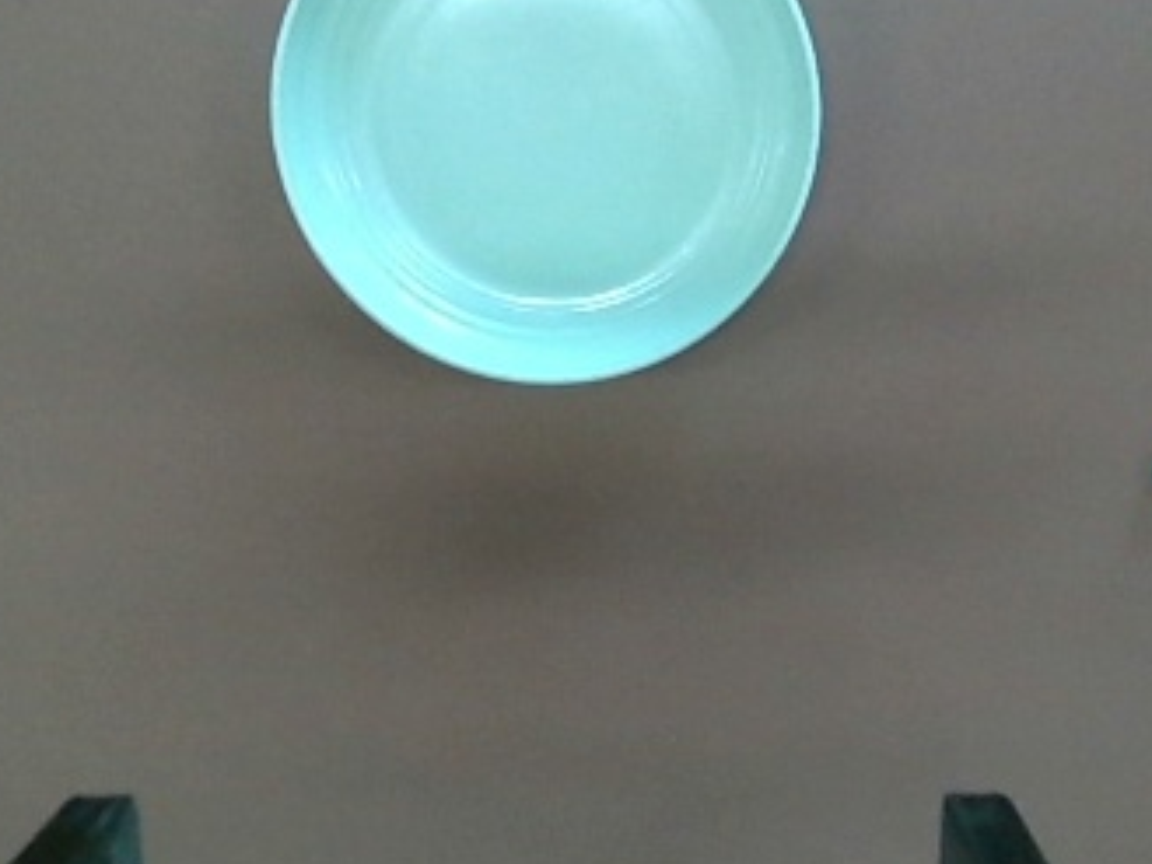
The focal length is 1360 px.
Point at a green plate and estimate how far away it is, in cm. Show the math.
Location: (551, 106)
Endpoints: (271, 108), (821, 108)
Size in the image = 821 - 271 = 550 px
Physical size ≈ 19.7 cm
Distance from the camera = focal length * physical size / size in the image = 1360 * 19.7 / 550 = 48.7 cm
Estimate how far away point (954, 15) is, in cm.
50.0
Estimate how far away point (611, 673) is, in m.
0.564
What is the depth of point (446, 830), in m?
0.583
